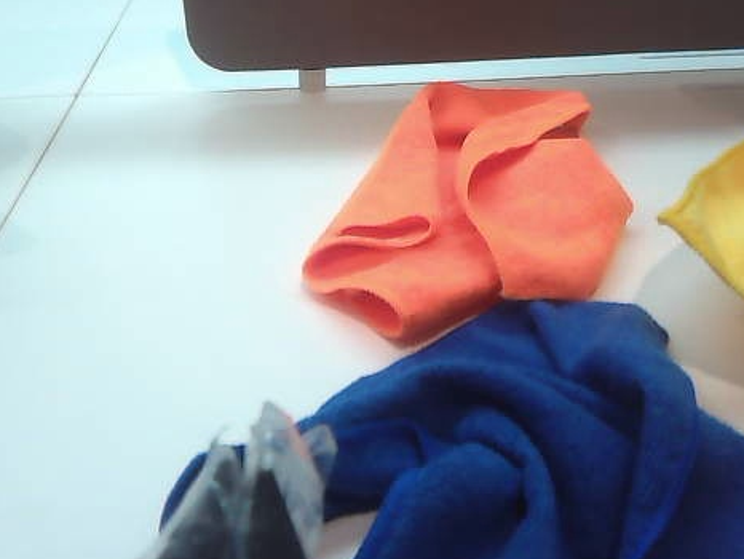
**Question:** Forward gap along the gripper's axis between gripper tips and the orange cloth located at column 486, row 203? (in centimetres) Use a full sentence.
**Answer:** To be level with the orange cloth located at column 486, row 203, the gripper must still advance 28.7 centimetres.

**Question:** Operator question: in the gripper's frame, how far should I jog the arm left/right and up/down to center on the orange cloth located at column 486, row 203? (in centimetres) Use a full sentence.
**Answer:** To center the orange cloth located at column 486, row 203 on the tool axis, the gripper moves 10.2 centimetres right and 11.6 centimetres down.

